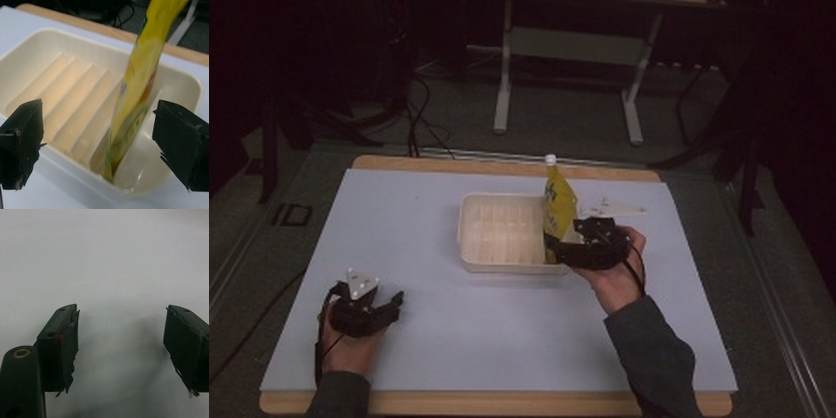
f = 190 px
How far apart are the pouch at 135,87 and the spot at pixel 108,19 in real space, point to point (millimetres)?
1692 millimetres
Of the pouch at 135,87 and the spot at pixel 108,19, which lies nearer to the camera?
The pouch at 135,87
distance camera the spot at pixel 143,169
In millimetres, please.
250 millimetres
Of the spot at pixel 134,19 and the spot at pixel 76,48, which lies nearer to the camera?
The spot at pixel 76,48
